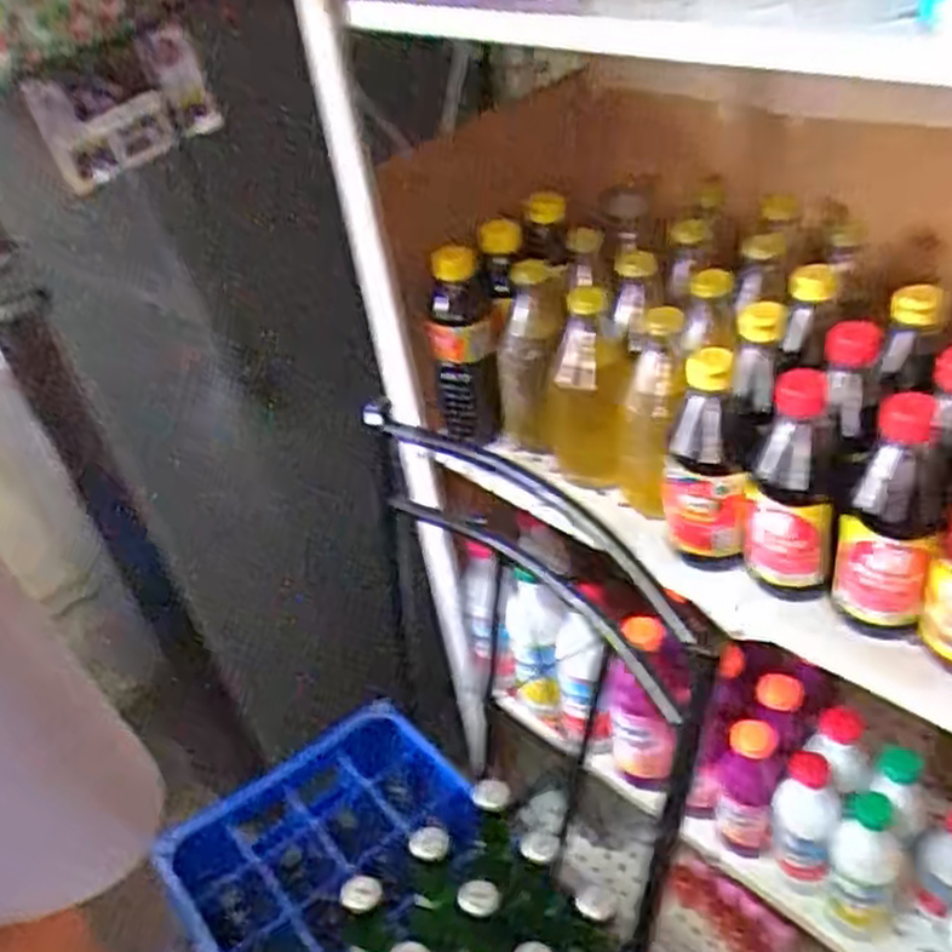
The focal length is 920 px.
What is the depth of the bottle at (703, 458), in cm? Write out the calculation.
Endpoints: (703, 347), (703, 568)
Real size ≈ 15.5 cm
Size in the image = 568 − 347 = 221 px
Depth = focal length × real size / size in the image = 920 × 15.5 / 221 = 64.5 cm
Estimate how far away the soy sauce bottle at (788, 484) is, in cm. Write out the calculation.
Endpoints: (799, 368), (786, 598)
Real size ≈ 15.5 cm
Size in the image = √((799 − 786)² + (598 − 368)²) = 230 px
Depth = focal length × real size / size in the image = 920 × 15.5 / 230 = 62.0 cm
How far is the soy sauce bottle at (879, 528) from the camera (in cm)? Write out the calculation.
Endpoints: (915, 392), (866, 632)
Real size ≈ 15.5 cm
Size in the image = √((915 − 866)² + (632 − 392)²) = 245 px
Depth = focal length × real size / size in the image = 920 × 15.5 / 245 = 58.2 cm
